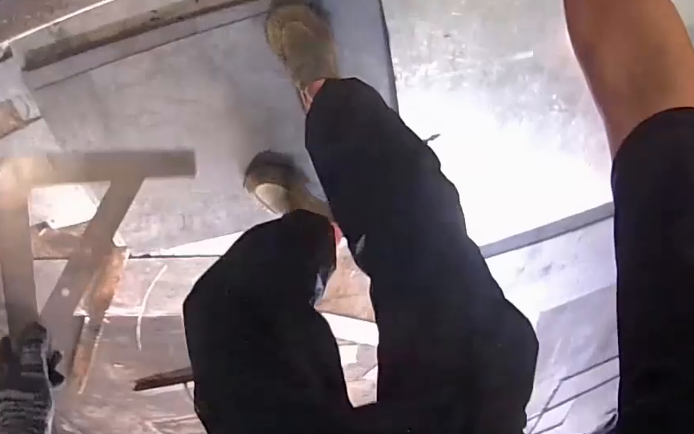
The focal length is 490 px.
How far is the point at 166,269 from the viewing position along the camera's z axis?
4.107 feet

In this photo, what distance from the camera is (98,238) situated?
557mm

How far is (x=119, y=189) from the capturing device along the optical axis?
0.565 m

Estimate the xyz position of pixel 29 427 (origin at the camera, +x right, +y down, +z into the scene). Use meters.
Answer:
(-0.321, 0.242, 0.413)

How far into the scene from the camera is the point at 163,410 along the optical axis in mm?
1766

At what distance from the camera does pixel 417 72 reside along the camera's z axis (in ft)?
3.028

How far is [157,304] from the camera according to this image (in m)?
1.315

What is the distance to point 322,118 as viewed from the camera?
28.13 inches

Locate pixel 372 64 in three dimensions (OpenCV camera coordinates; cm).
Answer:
(5.5, -27.8, 88.4)

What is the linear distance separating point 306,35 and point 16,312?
0.644 meters

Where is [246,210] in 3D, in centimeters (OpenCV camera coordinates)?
(-22.3, -1.4, 107.7)

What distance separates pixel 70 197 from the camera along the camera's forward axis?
1.072 m

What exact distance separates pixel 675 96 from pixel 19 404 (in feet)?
2.067

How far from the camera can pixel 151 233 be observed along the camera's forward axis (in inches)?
43.74
